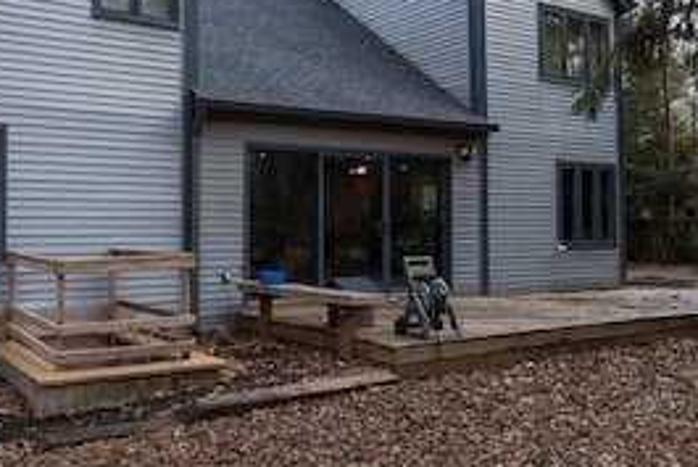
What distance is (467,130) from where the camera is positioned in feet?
35.7

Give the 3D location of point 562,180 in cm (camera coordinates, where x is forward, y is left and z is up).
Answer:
(1253, -342, 87)

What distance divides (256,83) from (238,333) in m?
3.18

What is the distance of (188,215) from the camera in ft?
27.8

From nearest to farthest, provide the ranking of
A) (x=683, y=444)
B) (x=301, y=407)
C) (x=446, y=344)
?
(x=683, y=444) → (x=301, y=407) → (x=446, y=344)

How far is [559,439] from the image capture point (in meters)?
4.94

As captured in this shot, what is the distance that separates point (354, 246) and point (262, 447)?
559cm

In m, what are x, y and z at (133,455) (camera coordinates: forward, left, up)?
(4.67, 1.36, -1.38)

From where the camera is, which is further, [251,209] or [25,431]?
[251,209]

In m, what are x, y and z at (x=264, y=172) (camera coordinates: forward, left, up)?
(9.35, 1.08, 0.77)

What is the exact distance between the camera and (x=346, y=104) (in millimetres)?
9876

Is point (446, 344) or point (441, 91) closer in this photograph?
point (446, 344)

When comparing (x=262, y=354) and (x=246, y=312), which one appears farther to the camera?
(x=246, y=312)

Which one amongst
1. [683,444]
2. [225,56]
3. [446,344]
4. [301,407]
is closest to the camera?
[683,444]

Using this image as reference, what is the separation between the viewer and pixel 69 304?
761 cm

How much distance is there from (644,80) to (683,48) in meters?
0.37

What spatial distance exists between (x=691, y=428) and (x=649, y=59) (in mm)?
2928

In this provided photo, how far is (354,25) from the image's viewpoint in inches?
529

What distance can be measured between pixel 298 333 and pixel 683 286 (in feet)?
25.8

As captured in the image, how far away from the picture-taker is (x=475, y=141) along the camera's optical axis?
1125cm

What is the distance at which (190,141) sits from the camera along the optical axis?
8.48 m

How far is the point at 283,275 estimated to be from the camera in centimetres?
881

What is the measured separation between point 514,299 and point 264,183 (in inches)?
155
